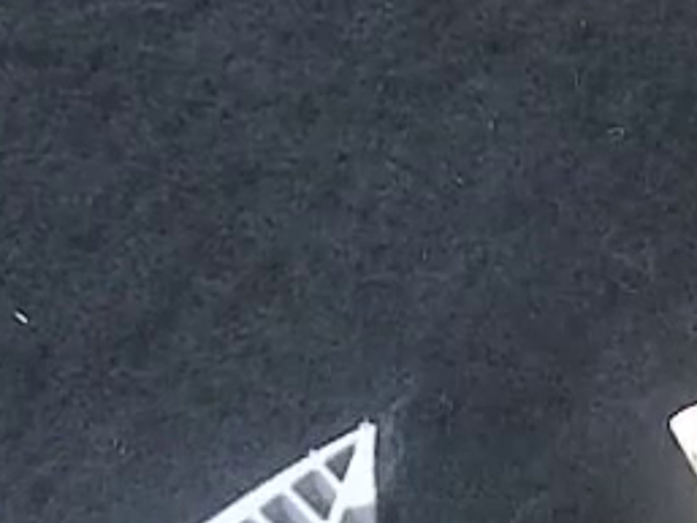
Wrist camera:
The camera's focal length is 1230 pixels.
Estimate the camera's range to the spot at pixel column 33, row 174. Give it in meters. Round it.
About 0.19 meters
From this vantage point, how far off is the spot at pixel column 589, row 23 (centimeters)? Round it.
About 20 centimeters
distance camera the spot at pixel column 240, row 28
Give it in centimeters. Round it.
About 20 centimeters
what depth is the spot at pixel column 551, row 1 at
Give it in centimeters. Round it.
About 20 centimeters
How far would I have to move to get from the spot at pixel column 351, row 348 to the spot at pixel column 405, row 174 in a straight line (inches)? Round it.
About 1 inch
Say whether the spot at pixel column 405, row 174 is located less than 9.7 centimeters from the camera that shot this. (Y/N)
N
